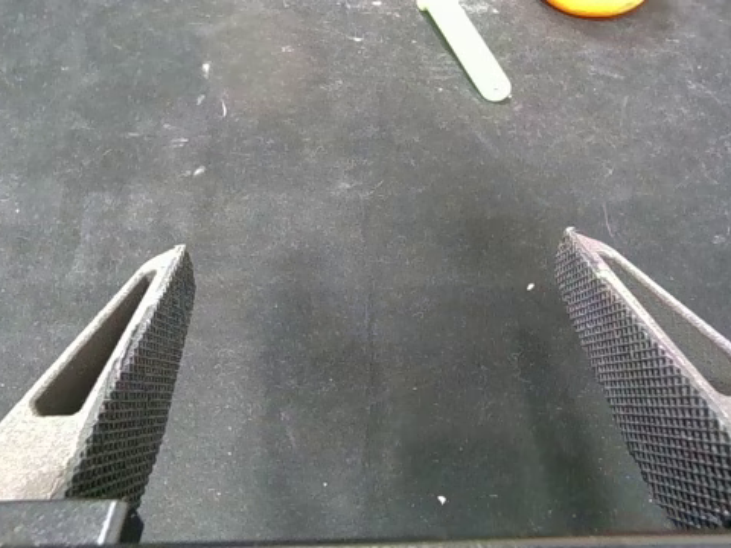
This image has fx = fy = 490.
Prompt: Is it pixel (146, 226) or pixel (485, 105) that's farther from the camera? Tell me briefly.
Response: Farther: pixel (485, 105)

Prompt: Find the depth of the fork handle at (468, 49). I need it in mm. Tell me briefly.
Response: Estimated at 251 mm.

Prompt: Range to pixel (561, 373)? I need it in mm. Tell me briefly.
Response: Depth: 198 mm.

